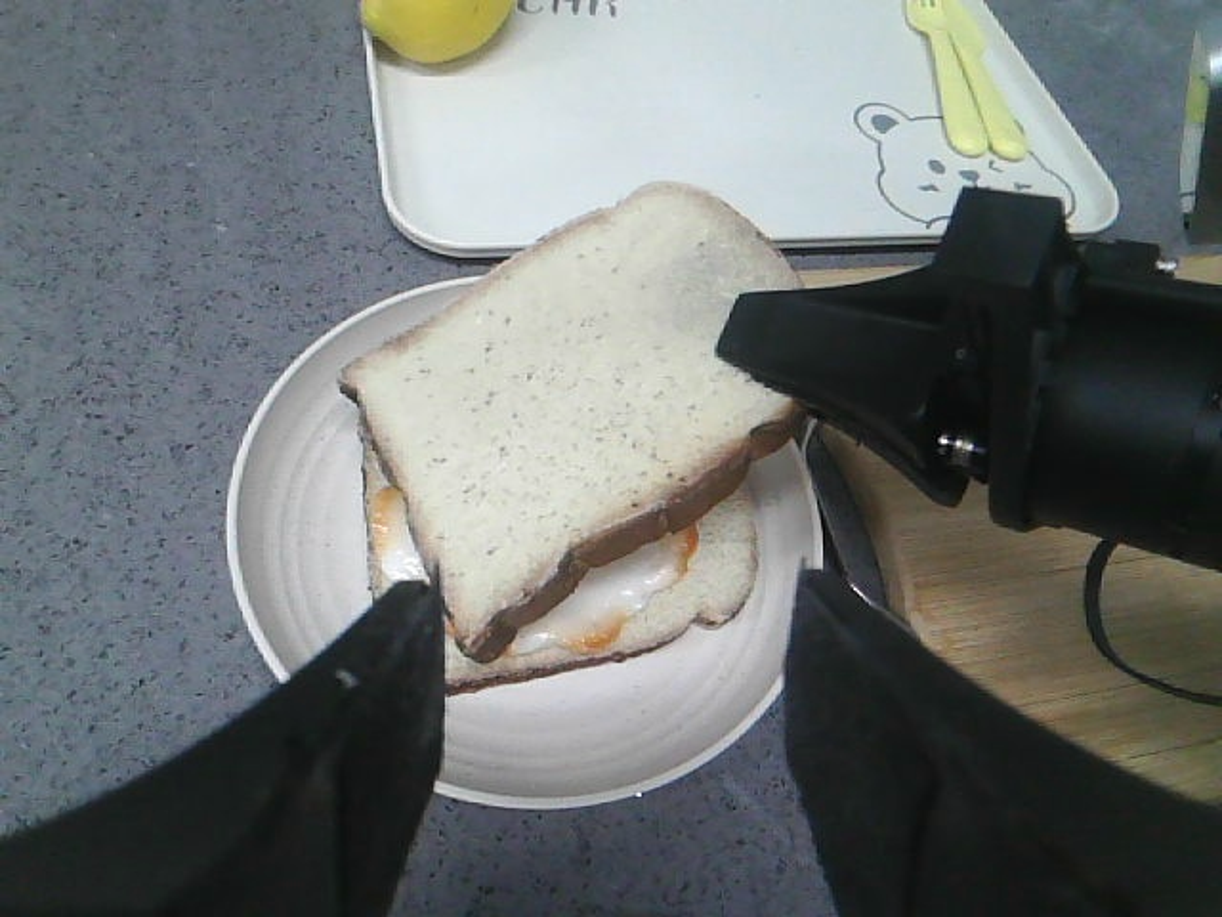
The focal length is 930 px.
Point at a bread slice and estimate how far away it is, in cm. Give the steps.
Position in the image: (562, 421)
Edge pixels: (411, 518), (789, 266)
Size in pixels = √((789 − 411)² + (518 − 266)²) = 454 px
Physical size ≈ 14.1 cm
Depth = focal length × physical size / size in pixels = 930 × 14.1 / 454 = 28.9 cm
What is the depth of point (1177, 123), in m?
0.571
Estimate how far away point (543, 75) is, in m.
0.482
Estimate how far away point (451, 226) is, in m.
0.412
